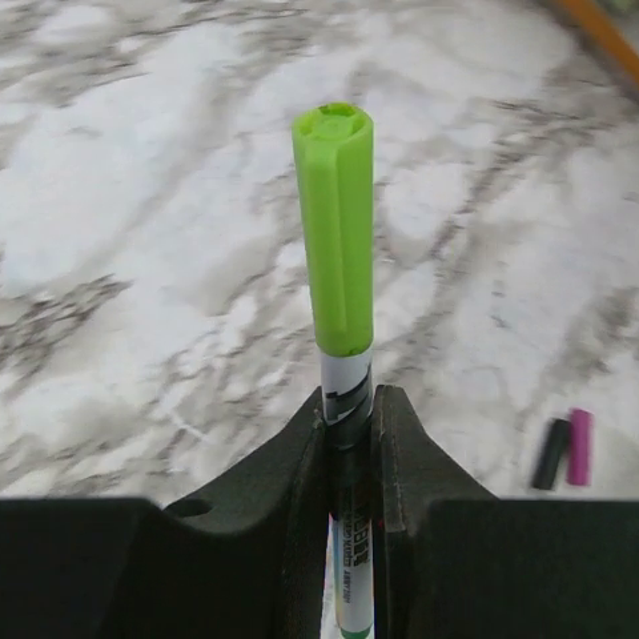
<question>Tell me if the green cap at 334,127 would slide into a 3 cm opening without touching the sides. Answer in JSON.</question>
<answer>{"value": true}</answer>
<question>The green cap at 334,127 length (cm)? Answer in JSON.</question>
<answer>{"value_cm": 4.2}</answer>
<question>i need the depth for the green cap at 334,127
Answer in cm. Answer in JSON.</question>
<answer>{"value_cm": 8.5}</answer>
